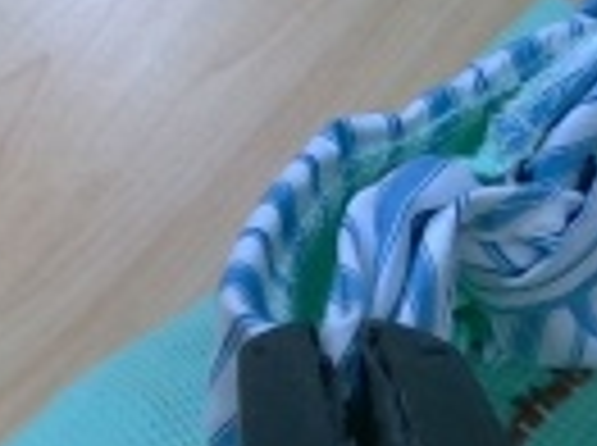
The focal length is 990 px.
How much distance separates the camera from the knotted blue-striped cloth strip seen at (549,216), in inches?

Approximately 4.7 inches

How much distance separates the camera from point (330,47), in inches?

Approximately 10.3 inches

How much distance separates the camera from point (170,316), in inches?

Approximately 8.8 inches

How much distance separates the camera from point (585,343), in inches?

Approximately 5.2 inches

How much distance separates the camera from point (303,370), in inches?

Approximately 3.8 inches

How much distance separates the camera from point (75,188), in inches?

Approximately 9.9 inches

